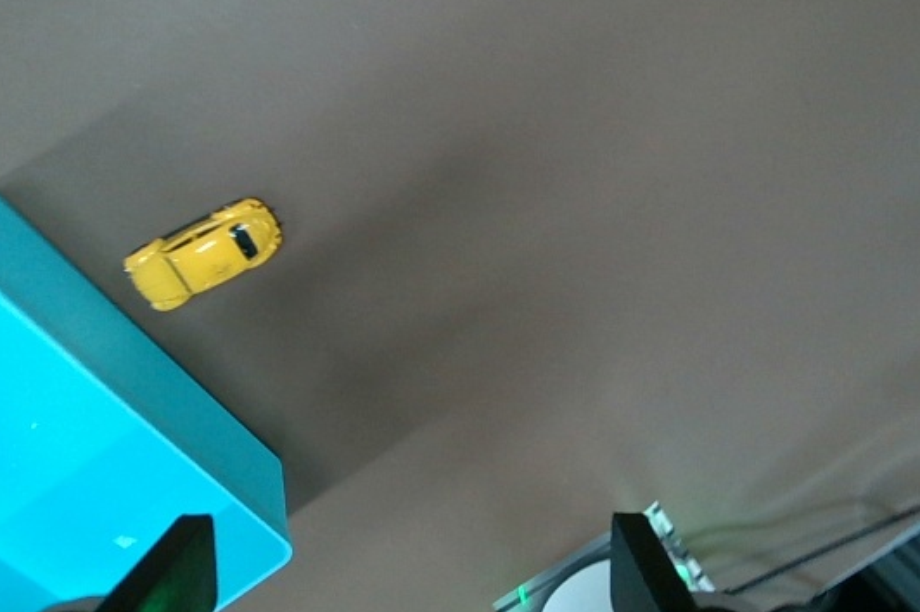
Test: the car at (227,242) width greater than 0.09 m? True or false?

False.

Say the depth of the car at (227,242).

45.3 cm.

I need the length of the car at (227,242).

10.6 cm.

